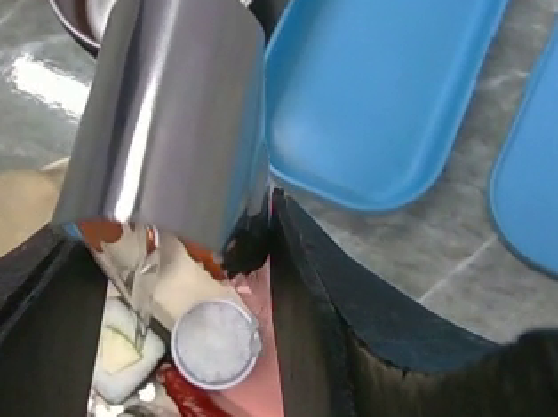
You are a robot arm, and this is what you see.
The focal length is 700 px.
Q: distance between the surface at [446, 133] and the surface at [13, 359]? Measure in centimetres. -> It's about 31 centimetres.
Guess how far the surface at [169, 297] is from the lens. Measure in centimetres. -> 37 centimetres from the camera.
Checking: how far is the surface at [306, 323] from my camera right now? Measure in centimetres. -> The depth is 9 centimetres.
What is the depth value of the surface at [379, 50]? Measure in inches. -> About 15 inches from the camera.
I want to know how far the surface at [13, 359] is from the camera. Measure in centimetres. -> That's 8 centimetres.
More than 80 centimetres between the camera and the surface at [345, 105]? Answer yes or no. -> no
